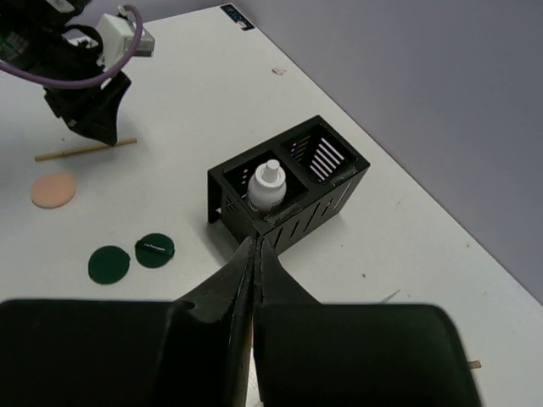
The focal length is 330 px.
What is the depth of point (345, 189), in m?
0.463
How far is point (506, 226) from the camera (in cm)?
51.8
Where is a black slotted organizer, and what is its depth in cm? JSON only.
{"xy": [328, 158], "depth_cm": 49.4}
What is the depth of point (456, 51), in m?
0.467
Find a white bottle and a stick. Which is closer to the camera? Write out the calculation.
White bottle: at (266, 191), depth ≈ 37.2 cm
Stick: at (91, 148), depth ≈ 54.1 cm
Depths: 37.2 < 54.1
Closer: white bottle
